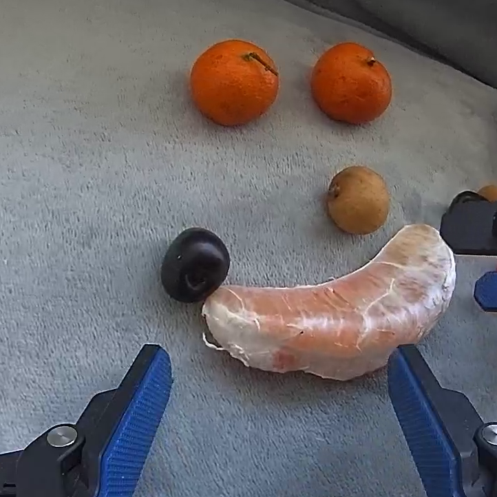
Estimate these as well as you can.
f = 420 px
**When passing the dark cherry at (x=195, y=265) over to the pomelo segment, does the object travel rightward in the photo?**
yes

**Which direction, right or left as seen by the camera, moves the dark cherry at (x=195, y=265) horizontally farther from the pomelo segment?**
left

